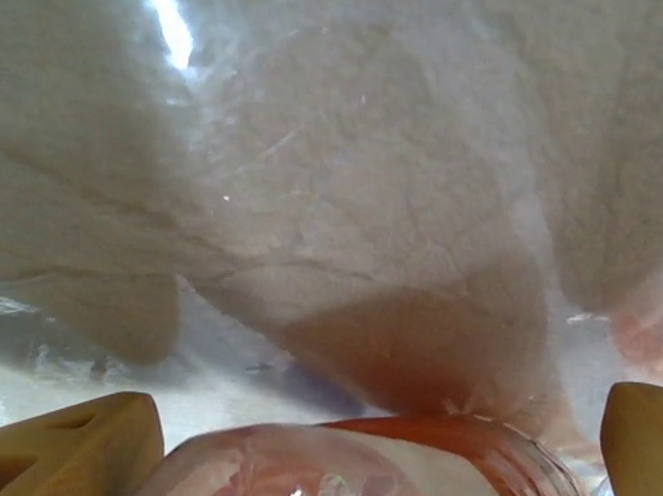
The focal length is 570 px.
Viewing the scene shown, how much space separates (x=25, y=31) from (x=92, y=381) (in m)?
0.076

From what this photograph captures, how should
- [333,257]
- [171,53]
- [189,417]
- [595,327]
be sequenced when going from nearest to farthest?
1. [171,53]
2. [333,257]
3. [595,327]
4. [189,417]

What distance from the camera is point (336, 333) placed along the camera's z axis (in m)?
0.081

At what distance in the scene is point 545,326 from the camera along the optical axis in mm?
81

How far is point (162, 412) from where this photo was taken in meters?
0.117

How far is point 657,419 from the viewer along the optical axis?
7.6cm

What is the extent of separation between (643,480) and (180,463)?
0.210 ft

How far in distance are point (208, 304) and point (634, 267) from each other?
2.01 inches

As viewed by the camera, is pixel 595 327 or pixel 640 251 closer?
pixel 640 251

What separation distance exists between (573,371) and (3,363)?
0.093m

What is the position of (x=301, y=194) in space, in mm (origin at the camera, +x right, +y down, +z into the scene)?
(-3, -5, 50)

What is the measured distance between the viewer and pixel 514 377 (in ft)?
0.338

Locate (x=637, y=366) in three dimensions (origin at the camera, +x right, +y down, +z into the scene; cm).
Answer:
(5.6, 2.2, 10.1)

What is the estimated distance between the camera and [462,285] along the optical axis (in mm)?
68

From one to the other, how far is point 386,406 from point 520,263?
65mm

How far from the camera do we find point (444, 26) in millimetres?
34

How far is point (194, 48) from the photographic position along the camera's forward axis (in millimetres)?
36

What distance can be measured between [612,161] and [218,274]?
0.041 metres

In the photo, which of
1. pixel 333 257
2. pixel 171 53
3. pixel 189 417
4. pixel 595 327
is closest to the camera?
pixel 171 53

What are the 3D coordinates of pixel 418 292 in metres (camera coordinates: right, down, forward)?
(0.011, 0.005, 0.070)

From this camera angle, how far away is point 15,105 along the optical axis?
4.0 cm

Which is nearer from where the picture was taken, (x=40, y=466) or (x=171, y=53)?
(x=171, y=53)
